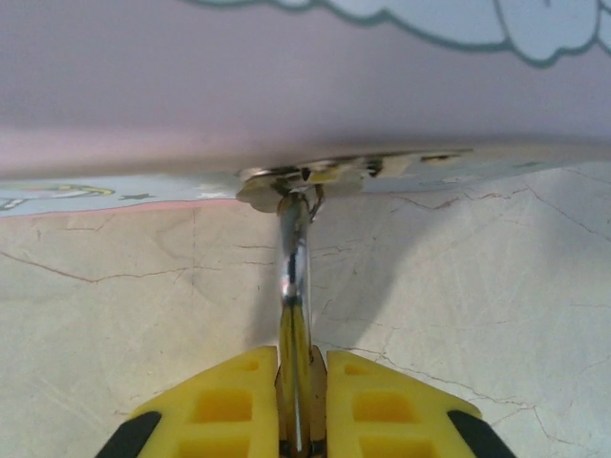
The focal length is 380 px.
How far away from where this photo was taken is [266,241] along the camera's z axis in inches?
4.12

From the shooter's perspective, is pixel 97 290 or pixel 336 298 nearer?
pixel 97 290

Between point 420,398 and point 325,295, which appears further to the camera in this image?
point 325,295

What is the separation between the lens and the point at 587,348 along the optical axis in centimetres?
16.2

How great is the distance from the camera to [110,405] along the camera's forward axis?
87 mm

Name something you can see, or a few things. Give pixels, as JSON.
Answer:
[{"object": "padlock", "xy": [293, 334]}, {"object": "pastel tin", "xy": [287, 86]}]

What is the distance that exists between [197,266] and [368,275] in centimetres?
5.2

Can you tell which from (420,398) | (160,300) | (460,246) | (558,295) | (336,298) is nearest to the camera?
(420,398)

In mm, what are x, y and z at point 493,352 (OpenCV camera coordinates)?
(72, 46, 138)

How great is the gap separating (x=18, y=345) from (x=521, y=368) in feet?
0.535

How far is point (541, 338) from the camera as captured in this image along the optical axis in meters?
0.150

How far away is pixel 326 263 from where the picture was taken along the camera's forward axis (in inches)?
4.40

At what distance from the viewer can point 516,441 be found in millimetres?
141

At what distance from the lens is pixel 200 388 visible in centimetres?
7.1

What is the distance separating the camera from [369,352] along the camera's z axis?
0.382ft

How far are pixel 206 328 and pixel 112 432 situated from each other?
0.031 metres

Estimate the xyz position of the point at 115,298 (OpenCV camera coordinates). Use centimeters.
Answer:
(-4.4, 1.6, 8.8)

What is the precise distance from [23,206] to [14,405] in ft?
0.142
